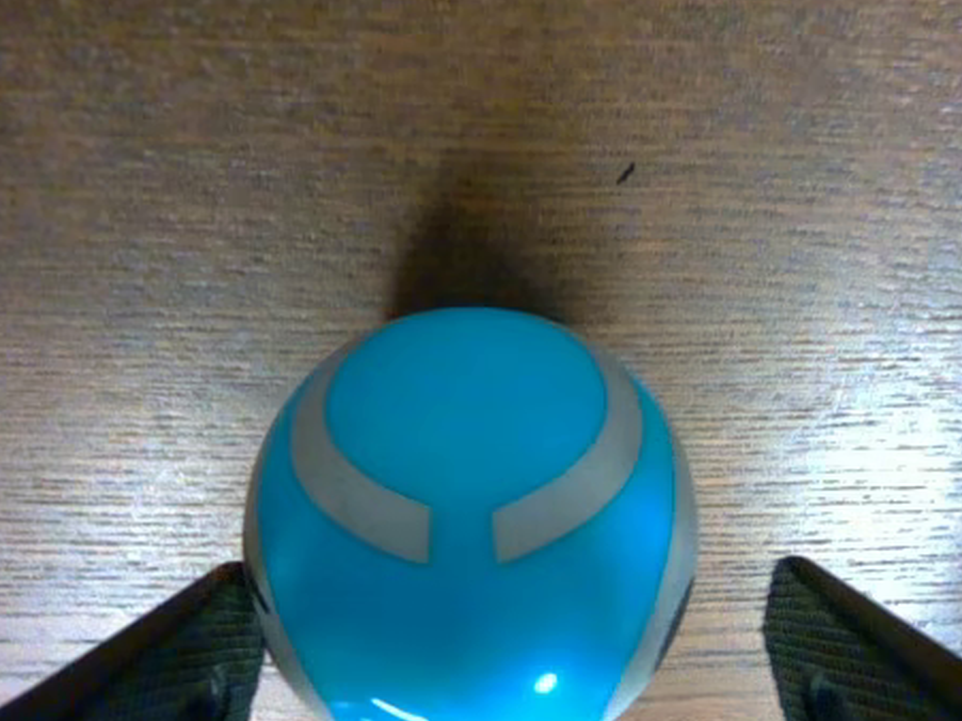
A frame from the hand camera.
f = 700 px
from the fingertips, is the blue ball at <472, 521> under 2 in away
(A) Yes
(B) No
(A) Yes

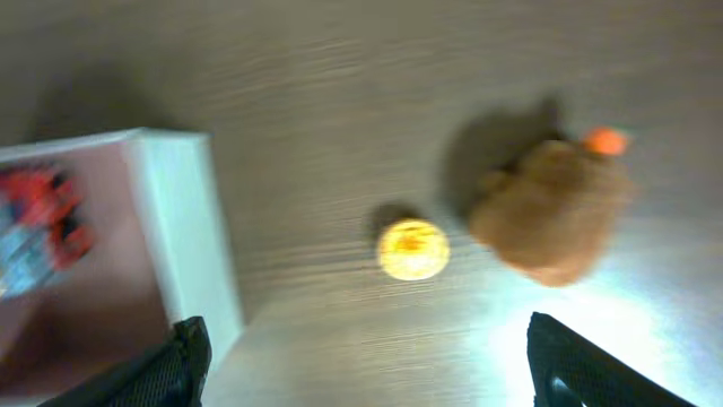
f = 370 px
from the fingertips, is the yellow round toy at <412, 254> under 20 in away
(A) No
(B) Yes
(B) Yes

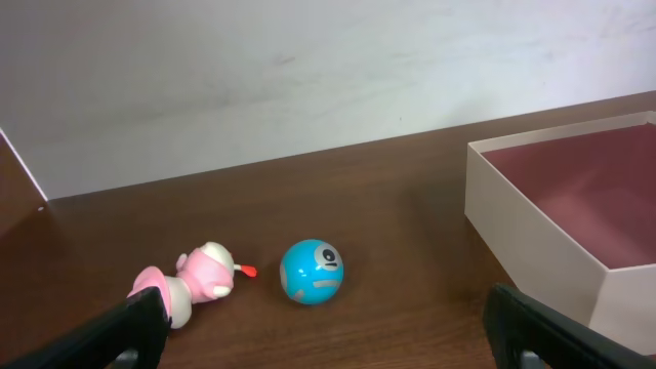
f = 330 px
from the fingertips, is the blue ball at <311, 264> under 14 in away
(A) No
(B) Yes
(B) Yes

